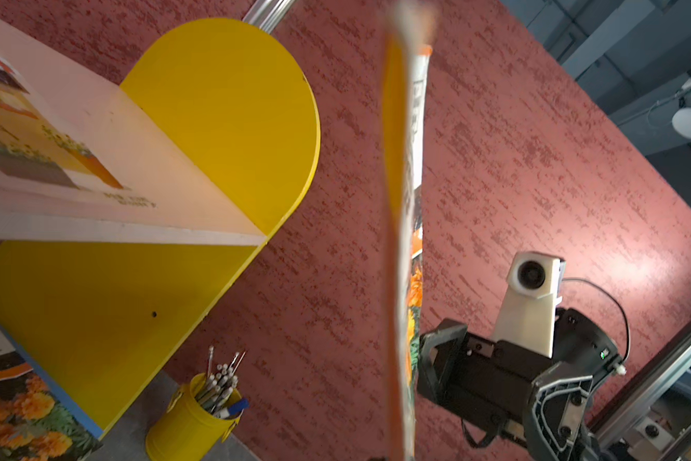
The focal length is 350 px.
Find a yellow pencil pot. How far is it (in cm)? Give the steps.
Position in the image: (187, 432)
Opposite edges: (168, 407), (207, 451)
Size in pixels = √((207 − 168)² + (451 − 407)²) = 59 px
Real size ≈ 9.0 cm
Depth = focal length × real size ÷ size in pixels = 350 × 9.0 ÷ 59 = 53.4 cm
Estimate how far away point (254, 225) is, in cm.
33.4
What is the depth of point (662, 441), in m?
0.678
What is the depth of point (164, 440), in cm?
53.7
